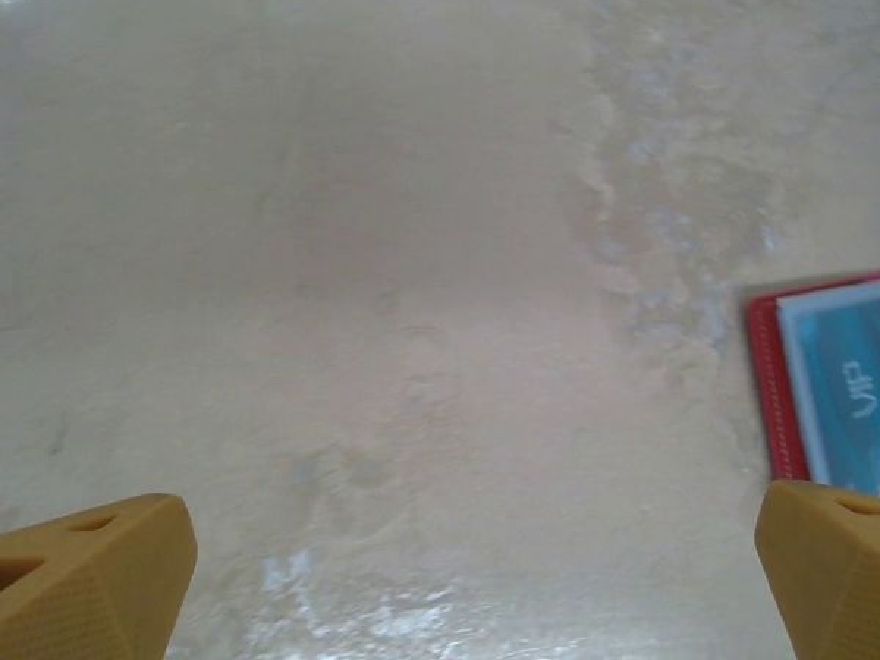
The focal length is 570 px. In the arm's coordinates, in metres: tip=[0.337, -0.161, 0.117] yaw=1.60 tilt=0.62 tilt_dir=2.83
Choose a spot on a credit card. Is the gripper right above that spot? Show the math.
Credit card: at (866, 398)
Spot straight below the gripper: (397, 443)
Offset right in the image ≈ 0.181 m
Offset up in the image ≈ 0.016 m
Image right, in the arm's axes = (cos(yaw), sin(yaw)) = (cos(1.60), sin(1.60)) = (-0.029, 1.000)
Image up, in the arm's axes = (-sin(yaw), cos(yaw)) = (-1.000, -0.029)
Move = offset right · image right + offset up · image up = 0.181 · (-0.029, 1.000) + 0.016 · (-1.000, -0.029) = (-0.021, 0.181) m
Goal = tip + move = (0.337, -0.161) + (-0.021, 0.181) = (0.316, 0.020) m
Length of the move = √((-0.021)² + 0.181²) = 0.182 m
Lined up (within 0.02 m)? 0.182 ≥ 0.02, so no
